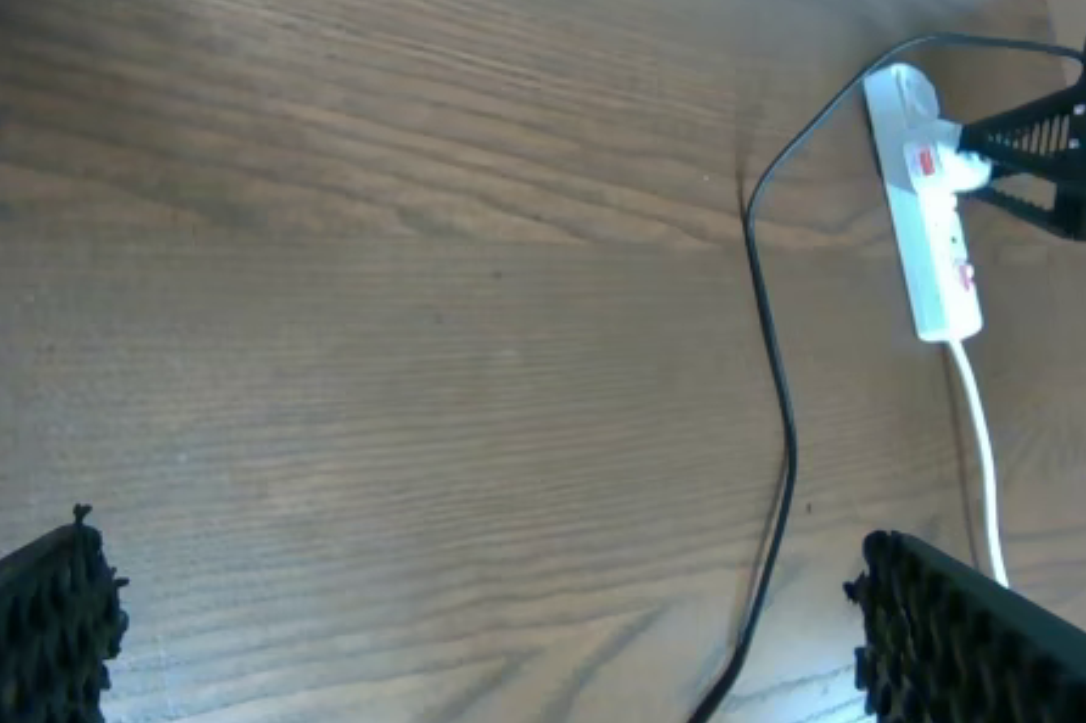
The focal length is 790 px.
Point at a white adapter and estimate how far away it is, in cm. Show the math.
Position in the image: (926, 171)
Endpoints: (913, 70), (971, 334)
Span in pixels = √((971 − 913)² + (334 − 70)²) = 270 px
True span ≈ 20.3 cm
Depth = focal length × true span ÷ span in pixels = 790 × 20.3 ÷ 270 = 59.4 cm
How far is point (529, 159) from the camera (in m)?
0.393
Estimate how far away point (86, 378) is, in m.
0.259
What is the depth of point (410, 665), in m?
0.304
